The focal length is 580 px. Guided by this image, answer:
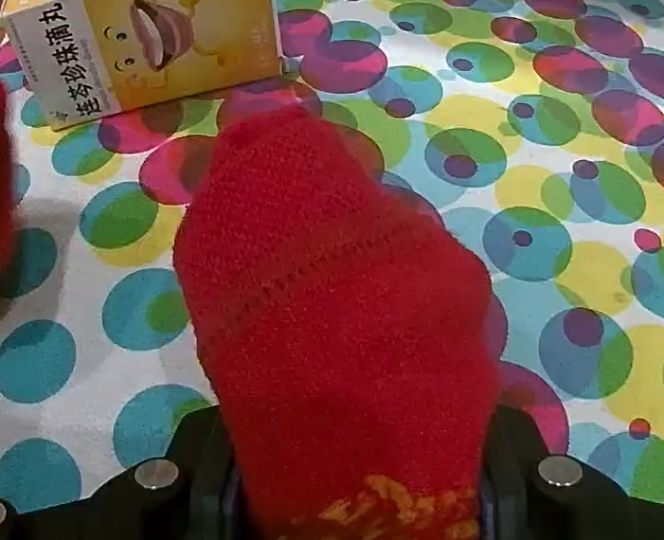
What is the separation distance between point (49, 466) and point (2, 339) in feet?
0.131

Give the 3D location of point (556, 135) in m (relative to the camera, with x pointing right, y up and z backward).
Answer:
(0.071, 0.041, -0.170)

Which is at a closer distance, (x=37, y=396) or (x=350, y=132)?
(x=37, y=396)

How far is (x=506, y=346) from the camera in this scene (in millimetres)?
133

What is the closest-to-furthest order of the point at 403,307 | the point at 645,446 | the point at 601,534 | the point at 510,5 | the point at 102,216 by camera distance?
the point at 601,534 → the point at 403,307 → the point at 645,446 → the point at 102,216 → the point at 510,5

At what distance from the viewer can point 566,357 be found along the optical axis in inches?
5.09

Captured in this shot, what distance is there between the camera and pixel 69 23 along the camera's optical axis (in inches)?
5.97

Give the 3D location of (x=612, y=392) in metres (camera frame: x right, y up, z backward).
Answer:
(0.065, -0.030, -0.123)

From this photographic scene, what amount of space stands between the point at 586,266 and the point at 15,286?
15.7 centimetres

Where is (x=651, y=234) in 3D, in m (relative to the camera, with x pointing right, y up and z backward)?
(0.090, 0.008, -0.147)

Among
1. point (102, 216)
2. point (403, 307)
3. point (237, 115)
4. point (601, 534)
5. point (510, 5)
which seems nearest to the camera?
point (601, 534)

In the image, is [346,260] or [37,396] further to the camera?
[37,396]

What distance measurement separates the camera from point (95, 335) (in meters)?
0.139

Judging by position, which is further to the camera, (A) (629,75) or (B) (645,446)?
(A) (629,75)

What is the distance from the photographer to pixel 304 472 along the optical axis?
0.259 ft

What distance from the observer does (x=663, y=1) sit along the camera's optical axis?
0.714ft

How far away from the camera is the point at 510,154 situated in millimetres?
166

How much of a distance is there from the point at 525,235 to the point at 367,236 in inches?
2.92

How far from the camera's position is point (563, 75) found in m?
0.187

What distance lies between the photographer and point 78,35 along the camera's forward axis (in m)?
0.156

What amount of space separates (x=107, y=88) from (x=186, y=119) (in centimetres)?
2.9

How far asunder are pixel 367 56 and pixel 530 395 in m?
0.130
